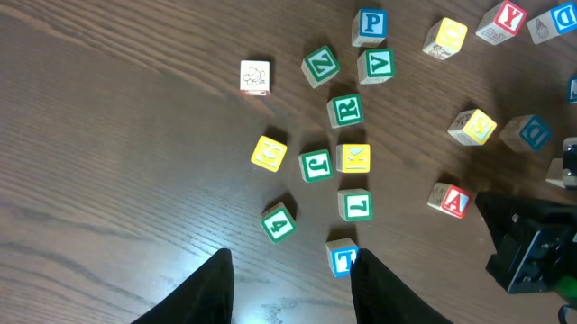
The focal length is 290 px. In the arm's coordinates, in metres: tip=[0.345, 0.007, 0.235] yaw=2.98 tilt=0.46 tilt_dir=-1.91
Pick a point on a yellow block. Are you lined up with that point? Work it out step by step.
Yellow block: pixel (267, 156)
Spot straight below the gripper: (270, 190)
Offset right in the image ≈ -0.004 m
Offset up in the image ≈ 0.039 m
Image right, in the arm's axes = (cos(yaw), sin(yaw)) = (cos(2.98), sin(2.98)) = (-0.987, 0.161)
Image up, in the arm's axes = (-sin(yaw), cos(yaw)) = (-0.161, -0.987)
Move = offset right × image right + offset up × image up = -0.004 × (-0.987, 0.161) + 0.039 × (-0.161, -0.987) = (-0.002, -0.039) m
Goal = tip + move = (0.345, 0.007) + (-0.002, -0.039) = (0.343, -0.032) m
Distance to move = √((-0.002)² + (-0.039)²) = 0.039 m
Lined up (within 0.02 m)? 0.039 ≥ 0.02, so no
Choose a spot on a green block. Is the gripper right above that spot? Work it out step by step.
Green block: pixel (315, 163)
Spot straight below the gripper: (270, 190)
Offset right in the image ≈ 0.046 m
Offset up in the image ≈ 0.032 m
Image right, in the arm's axes = (cos(yaw), sin(yaw)) = (cos(2.98), sin(2.98)) = (-0.987, 0.161)
Image up, in the arm's axes = (-sin(yaw), cos(yaw)) = (-0.161, -0.987)
Move = offset right × image right + offset up × image up = 0.046 × (-0.987, 0.161) + 0.032 × (-0.161, -0.987) = (-0.051, -0.024) m
Goal = tip + move = (0.345, 0.007) + (-0.051, -0.024) = (0.294, -0.017) m
Distance to move = √((-0.051)² + (-0.024)²) = 0.056 m
Lined up (within 0.02 m)? 0.056 ≥ 0.02, so no
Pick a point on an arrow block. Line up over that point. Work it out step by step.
Arrow block: pixel (449, 198)
Spot straight below the gripper: (270, 190)
Offset right in the image ≈ 0.196 m
Offset up in the image ≈ -0.005 m
Image right, in the arm's axes = (cos(yaw), sin(yaw)) = (cos(2.98), sin(2.98)) = (-0.987, 0.161)
Image up, in the arm's axes = (-sin(yaw), cos(yaw)) = (-0.161, -0.987)
Move = offset right × image right + offset up × image up = 0.196 × (-0.987, 0.161) + (-0.005) × (-0.161, -0.987) = (-0.193, 0.036) m
Goal = tip + move = (0.345, 0.007) + (-0.193, 0.036) = (0.152, 0.043) m
Distance to move = √((-0.193)² + 0.036²) = 0.196 m
Lined up to begin with (within 0.02 m)? 0.196 ≥ 0.02, so no
